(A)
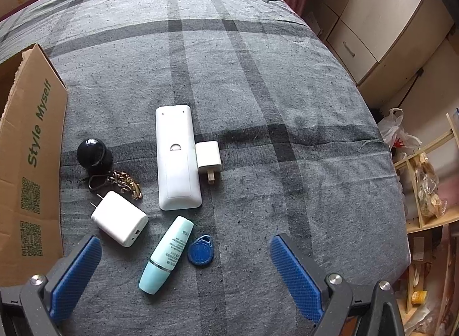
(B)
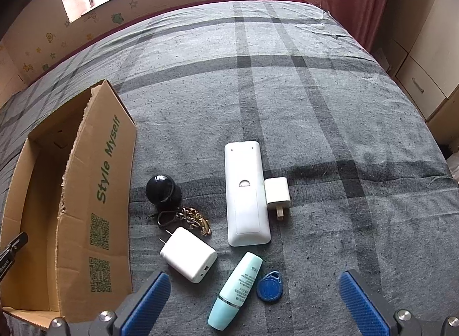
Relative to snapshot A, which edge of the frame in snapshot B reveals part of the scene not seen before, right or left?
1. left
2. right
1
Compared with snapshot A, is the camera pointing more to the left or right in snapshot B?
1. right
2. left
2
